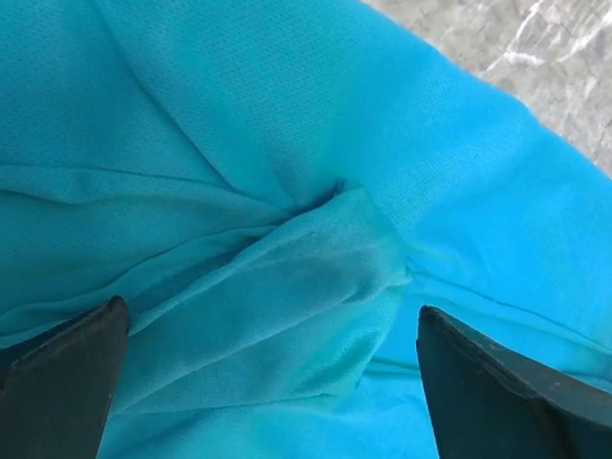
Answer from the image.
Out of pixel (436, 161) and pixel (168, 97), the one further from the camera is pixel (436, 161).
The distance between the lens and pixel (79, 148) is 134 mm.
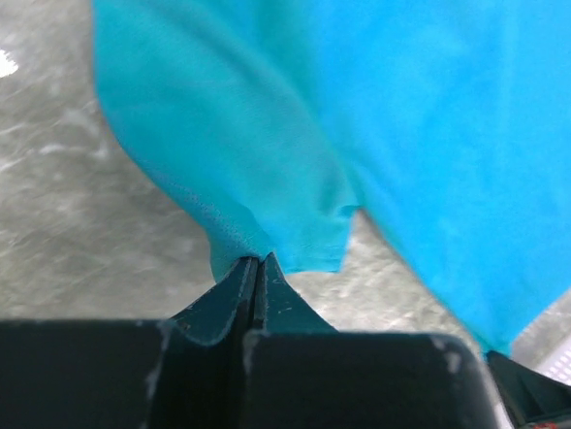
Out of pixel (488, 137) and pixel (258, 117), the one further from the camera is pixel (488, 137).
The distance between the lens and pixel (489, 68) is 229 mm.
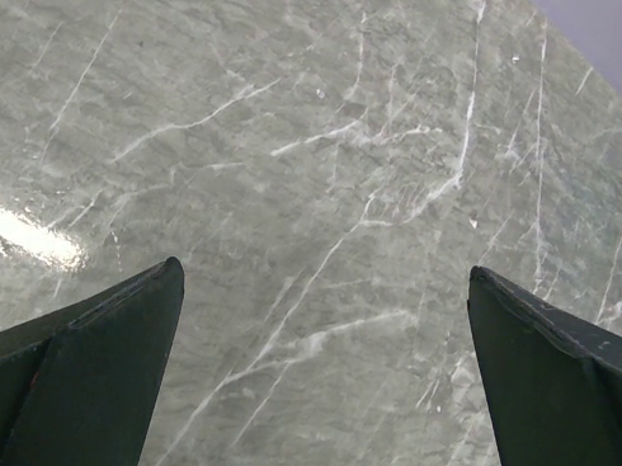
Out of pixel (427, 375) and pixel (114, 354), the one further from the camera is pixel (427, 375).
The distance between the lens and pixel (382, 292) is 371 mm.
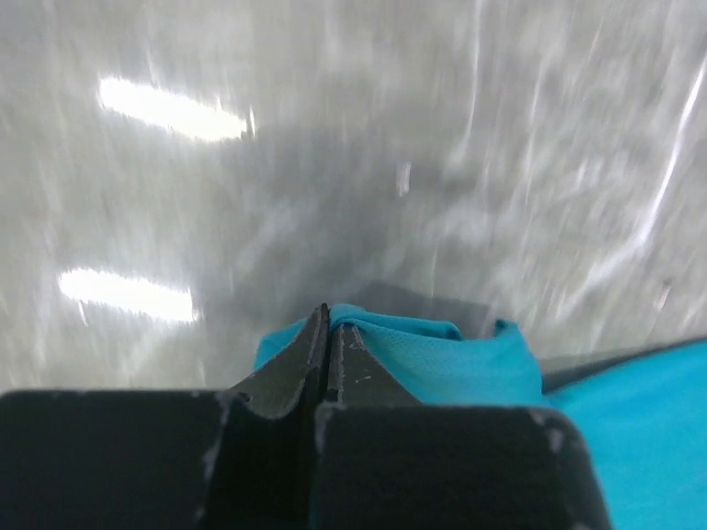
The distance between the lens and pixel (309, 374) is 89 mm.
